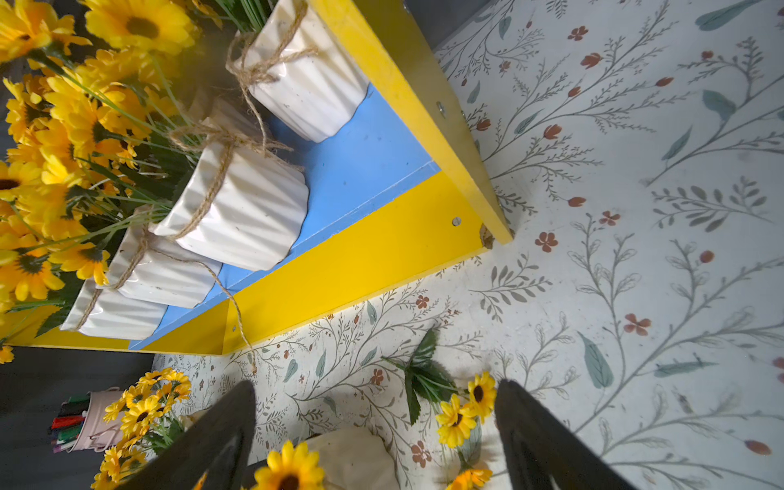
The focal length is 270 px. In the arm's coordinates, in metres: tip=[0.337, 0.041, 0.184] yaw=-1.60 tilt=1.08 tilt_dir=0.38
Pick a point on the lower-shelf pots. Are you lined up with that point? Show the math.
Lower-shelf pots: at (250, 212)
Where the gripper would land if lowered vertically: (512, 397)
Gap right in the image: about -0.102 m
Gap up in the image: about 0.103 m
Image right, in the arm's axes = (cos(yaw), sin(yaw)) = (cos(-1.60), sin(-1.60)) = (-0.029, -1.000)
Image up, in the arm's axes = (-sin(yaw), cos(yaw)) = (1.000, -0.029)
Move = gap right * image right + gap up * image up = -0.102 * (-0.029, -1.000) + 0.103 * (1.000, -0.029) = (0.106, 0.099) m
Target = tip + move = (0.337, 0.041) + (0.106, 0.099) = (0.443, 0.140) m
Distance to move = sqrt(0.106^2 + 0.099^2) = 0.145 m
Lined up (within 0.02 m)? 0.145 >= 0.02, so no
